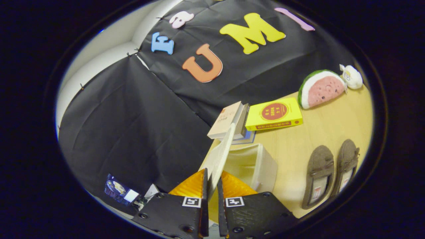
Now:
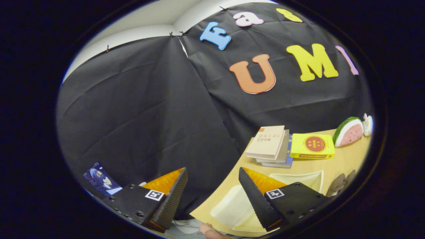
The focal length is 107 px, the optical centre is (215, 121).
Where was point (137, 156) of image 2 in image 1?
[137, 161]
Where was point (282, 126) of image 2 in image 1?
[238, 102]
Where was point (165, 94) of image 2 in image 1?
[140, 107]
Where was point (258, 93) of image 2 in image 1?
[212, 80]
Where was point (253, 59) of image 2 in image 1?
[197, 52]
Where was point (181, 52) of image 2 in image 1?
[141, 67]
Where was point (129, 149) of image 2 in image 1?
[130, 157]
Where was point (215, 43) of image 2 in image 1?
[164, 50]
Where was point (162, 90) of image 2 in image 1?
[137, 104]
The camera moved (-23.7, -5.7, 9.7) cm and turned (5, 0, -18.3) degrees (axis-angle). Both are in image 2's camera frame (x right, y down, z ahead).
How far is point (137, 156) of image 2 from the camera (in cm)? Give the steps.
In image 1: (137, 161)
Lens distortion: too large to triangulate
Depth ~ 56.9 cm
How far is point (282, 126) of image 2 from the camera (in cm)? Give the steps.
In image 1: (238, 102)
Lens distortion: too large to triangulate
Depth ~ 58.8 cm
